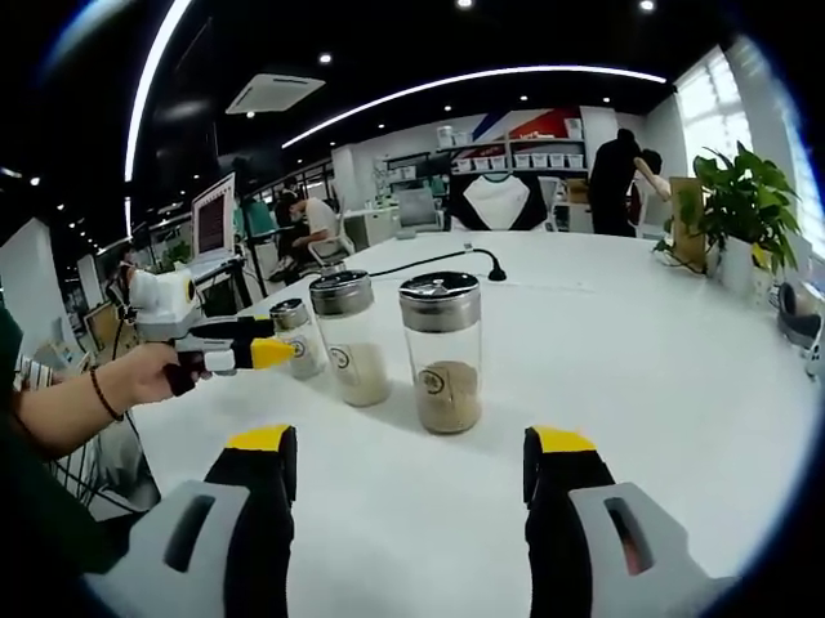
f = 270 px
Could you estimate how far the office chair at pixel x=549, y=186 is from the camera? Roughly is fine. The image puts the office chair at pixel x=549, y=186 at a depth of 1726 millimeters.
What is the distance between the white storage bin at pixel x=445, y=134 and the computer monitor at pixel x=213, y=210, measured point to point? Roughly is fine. The direct distance between the white storage bin at pixel x=445, y=134 and the computer monitor at pixel x=213, y=210 works out to 5052 millimeters.
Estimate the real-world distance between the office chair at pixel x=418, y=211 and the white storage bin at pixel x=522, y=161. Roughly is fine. The distance of the office chair at pixel x=418, y=211 from the white storage bin at pixel x=522, y=161 is about 2368 millimeters.
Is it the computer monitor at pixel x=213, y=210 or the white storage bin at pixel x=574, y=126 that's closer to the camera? Of the computer monitor at pixel x=213, y=210 and the white storage bin at pixel x=574, y=126, the camera is closer to the computer monitor.
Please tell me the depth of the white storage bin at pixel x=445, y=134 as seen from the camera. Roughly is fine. Seen from the camera, the white storage bin at pixel x=445, y=134 lies at a depth of 4439 millimeters.
